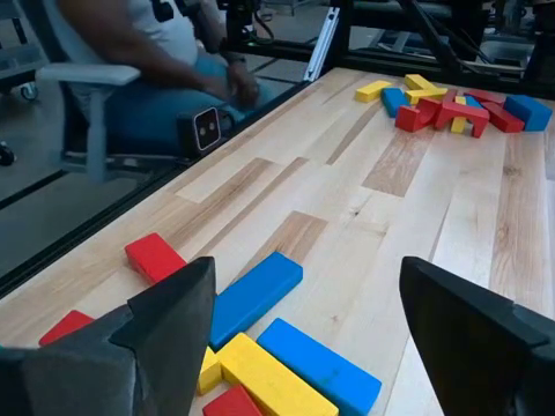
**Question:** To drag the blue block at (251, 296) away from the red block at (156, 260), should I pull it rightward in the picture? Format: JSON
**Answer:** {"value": "yes"}

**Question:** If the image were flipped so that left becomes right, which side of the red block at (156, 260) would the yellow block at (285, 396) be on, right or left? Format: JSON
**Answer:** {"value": "left"}

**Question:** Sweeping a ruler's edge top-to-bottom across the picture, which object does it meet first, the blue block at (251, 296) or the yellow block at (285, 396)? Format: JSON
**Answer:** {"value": "the blue block"}

